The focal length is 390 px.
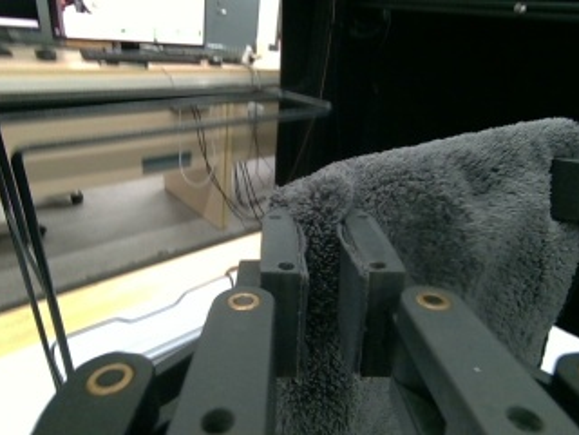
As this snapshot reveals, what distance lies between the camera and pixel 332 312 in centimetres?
10.1

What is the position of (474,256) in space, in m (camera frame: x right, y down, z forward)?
(0.060, 0.013, 0.129)

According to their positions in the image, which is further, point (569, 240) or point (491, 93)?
point (491, 93)

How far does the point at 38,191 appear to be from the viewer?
4.280 feet

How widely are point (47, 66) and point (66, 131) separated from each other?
20.5 centimetres

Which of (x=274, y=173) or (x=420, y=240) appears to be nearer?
(x=420, y=240)

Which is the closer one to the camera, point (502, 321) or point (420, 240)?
point (420, 240)

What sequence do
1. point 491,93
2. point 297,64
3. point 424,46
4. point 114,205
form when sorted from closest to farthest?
point 491,93 → point 424,46 → point 297,64 → point 114,205

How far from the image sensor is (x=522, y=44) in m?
1.08

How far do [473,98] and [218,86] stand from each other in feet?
3.07

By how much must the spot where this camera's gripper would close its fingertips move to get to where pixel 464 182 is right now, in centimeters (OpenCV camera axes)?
(5.3, -1.9, 1.9)

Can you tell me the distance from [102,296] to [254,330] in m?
0.49

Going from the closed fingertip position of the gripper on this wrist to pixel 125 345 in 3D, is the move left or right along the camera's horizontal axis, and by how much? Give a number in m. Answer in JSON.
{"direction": "left", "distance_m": 0.178}

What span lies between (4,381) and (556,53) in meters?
1.30

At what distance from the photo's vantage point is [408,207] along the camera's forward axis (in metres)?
0.12

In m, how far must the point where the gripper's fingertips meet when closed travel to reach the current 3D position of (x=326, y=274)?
0.02

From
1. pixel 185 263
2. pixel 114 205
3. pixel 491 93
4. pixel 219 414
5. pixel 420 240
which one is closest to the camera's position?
pixel 219 414

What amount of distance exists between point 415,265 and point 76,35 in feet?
5.78

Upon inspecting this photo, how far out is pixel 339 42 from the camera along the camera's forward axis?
1.43 metres

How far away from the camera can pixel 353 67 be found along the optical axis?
149.1cm

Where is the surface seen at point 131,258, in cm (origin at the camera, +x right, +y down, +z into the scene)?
(-65.9, 17.0, 160.8)

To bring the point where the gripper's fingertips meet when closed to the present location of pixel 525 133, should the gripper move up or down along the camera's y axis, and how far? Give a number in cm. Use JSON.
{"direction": "up", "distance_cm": 4.0}

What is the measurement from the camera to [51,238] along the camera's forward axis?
5.456ft

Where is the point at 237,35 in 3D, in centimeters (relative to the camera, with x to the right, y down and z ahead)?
(-31.6, -110.8, 237.8)

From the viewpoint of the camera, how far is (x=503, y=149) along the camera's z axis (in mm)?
147

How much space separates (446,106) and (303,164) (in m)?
0.57

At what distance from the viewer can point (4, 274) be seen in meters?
1.42
